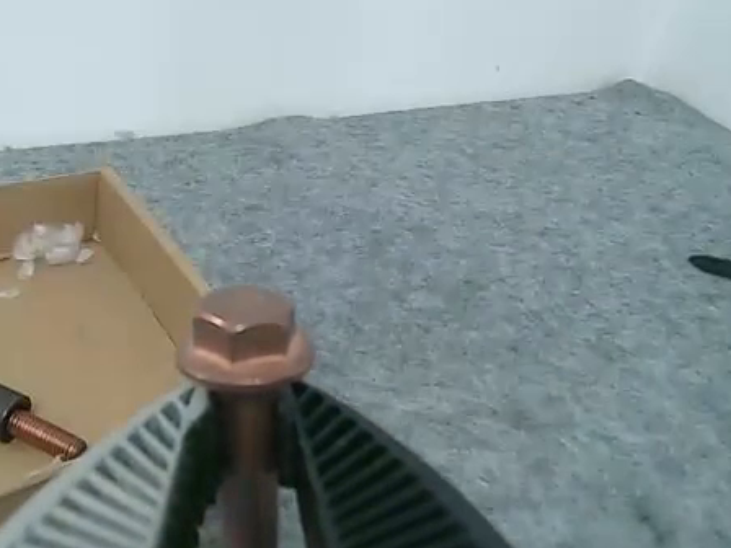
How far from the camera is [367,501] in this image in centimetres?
9.1

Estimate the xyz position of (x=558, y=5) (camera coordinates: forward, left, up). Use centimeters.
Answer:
(67.4, -17.0, 23.7)

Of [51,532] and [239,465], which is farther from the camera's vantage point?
[239,465]

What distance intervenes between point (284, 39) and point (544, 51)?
0.261 m

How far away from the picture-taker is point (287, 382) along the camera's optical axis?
0.357ft

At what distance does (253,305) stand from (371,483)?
33 mm

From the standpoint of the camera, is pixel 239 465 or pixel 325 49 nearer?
pixel 239 465

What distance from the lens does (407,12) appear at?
23.87 inches

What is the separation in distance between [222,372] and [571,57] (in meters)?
0.684

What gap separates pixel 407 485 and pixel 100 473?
0.039 metres

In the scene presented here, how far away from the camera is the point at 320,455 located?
0.325ft

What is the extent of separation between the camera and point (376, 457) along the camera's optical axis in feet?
0.317

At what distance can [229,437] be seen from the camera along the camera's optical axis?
114 millimetres

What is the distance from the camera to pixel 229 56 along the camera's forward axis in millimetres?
555

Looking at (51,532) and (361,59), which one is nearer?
(51,532)

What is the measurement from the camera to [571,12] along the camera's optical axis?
26.97 inches

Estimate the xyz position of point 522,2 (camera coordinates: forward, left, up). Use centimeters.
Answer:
(65.4, -13.5, 23.4)

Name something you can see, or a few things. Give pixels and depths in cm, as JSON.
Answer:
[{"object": "copper bolt", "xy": [245, 416], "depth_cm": 11.2}]
